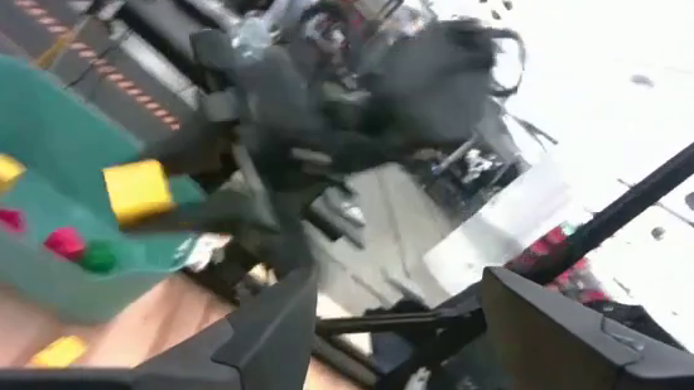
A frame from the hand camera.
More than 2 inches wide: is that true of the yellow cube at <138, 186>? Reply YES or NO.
NO

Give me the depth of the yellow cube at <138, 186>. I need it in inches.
approx. 10.0 inches

